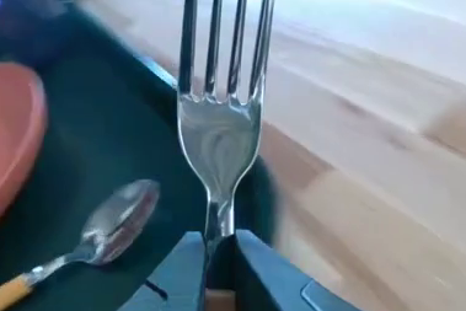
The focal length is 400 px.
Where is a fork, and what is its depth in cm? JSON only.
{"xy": [219, 123], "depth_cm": 11.1}
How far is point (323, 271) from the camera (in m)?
0.197
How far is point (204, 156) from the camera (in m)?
0.110
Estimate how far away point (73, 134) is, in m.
0.340
